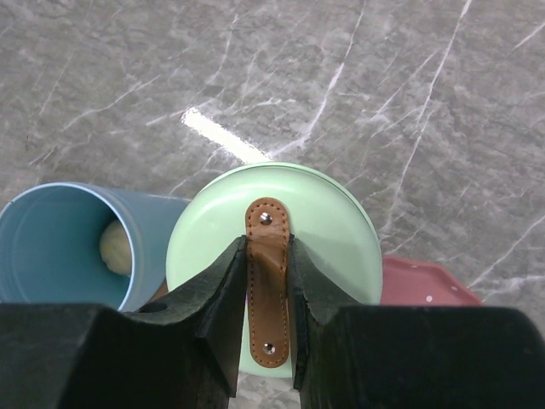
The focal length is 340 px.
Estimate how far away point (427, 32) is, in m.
0.355
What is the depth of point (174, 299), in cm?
8.0
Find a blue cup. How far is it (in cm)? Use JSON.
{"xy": [54, 223], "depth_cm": 26.4}
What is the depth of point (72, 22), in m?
0.388
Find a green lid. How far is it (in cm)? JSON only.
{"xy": [329, 221], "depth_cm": 14.9}
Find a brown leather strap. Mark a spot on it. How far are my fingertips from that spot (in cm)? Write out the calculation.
Where the fingertips would meet: pixel (266, 244), depth: about 14.9 cm
Brown leather strap: pixel (267, 221), depth: about 14.8 cm
Ahead = object depth - fingertip depth = 14.8 - 14.9 = -0.1 cm
Right of the fingertips: about 0.0 cm
Down from the fingertips: about -1.0 cm
Straight-line distance = sqrt(ahead^2 + right^2 + down^2) = sqrt((-0.1)^2 + 0.0^2 + (-1.0)^2) = 1.0 cm
